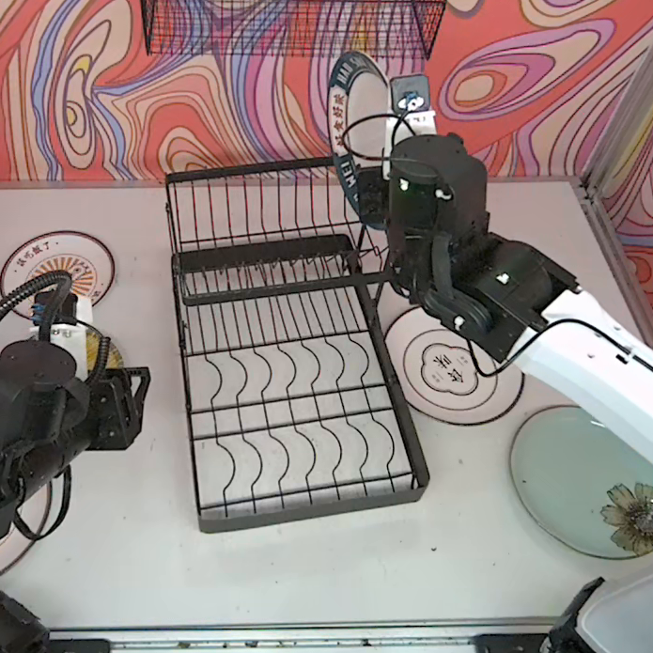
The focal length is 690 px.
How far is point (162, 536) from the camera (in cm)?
86.5
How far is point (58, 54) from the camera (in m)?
1.074
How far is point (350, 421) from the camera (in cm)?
92.4
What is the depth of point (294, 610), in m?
0.801
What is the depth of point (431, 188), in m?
0.506
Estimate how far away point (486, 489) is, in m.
0.882
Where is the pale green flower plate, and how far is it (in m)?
(601, 501), 0.860 m
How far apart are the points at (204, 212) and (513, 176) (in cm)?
68.1
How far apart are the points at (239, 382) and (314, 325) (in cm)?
14.4
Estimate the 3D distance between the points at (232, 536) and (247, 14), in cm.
73.0
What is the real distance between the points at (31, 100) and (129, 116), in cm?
16.1
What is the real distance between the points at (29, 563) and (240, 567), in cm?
25.2
